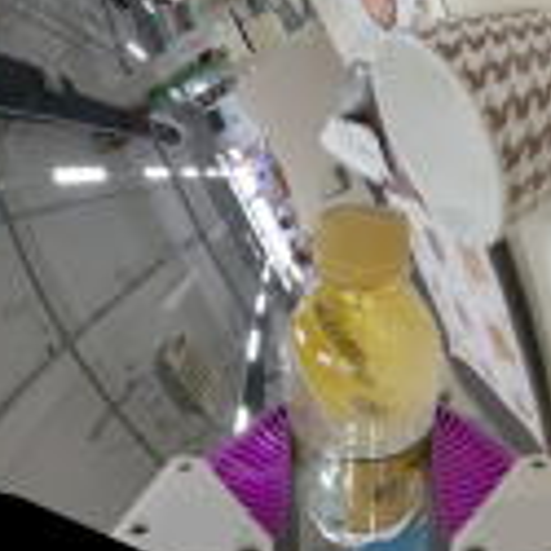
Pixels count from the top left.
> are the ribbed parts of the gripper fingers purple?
yes, they're purple
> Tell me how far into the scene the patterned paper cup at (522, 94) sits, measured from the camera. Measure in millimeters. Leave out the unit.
75
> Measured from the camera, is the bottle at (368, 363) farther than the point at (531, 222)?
no
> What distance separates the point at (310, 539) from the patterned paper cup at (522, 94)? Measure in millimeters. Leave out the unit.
5924
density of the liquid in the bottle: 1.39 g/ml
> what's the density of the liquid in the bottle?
the liquid's density is 1.39 g/ml.
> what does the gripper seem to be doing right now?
holding a bottle
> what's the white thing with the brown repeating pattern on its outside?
a paper cup or tub
